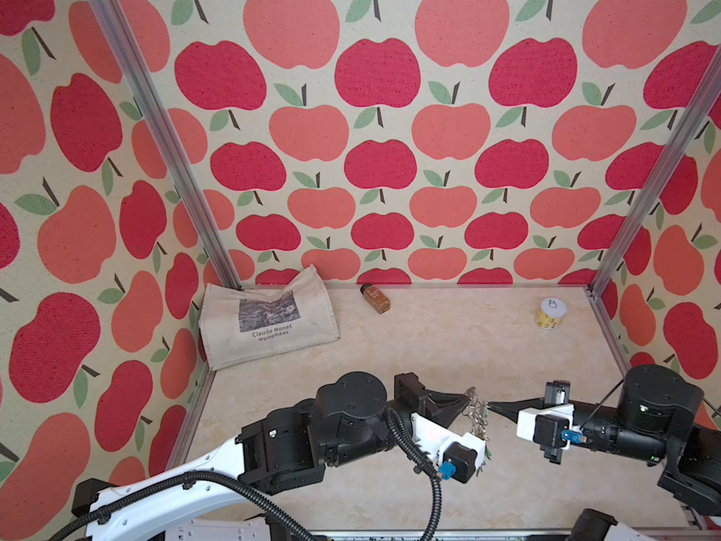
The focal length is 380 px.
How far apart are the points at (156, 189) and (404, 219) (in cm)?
62.4
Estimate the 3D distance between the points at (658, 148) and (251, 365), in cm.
118.5
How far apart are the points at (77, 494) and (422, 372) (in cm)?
75.1
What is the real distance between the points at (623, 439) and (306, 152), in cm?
90.6
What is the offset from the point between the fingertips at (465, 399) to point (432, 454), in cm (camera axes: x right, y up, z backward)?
-5.8, -4.0, 11.0
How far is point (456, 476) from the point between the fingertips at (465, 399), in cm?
14.4
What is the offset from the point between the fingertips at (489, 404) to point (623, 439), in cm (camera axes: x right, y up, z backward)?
13.3, -1.9, 9.6
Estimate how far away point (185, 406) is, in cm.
100.8
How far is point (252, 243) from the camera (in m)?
1.163
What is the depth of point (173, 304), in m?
0.939
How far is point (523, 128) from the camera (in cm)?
91.6
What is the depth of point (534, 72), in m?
0.829
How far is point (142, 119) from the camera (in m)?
0.845
